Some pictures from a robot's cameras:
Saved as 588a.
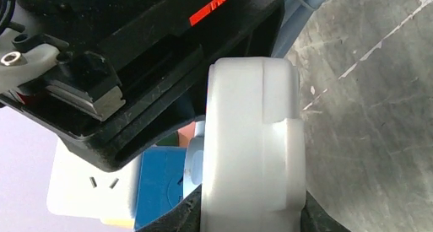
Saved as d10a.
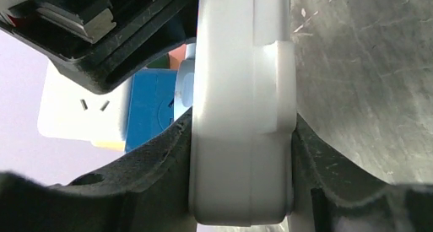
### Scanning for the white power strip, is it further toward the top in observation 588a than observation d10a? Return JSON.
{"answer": "no"}

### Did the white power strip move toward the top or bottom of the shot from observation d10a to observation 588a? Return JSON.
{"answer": "bottom"}

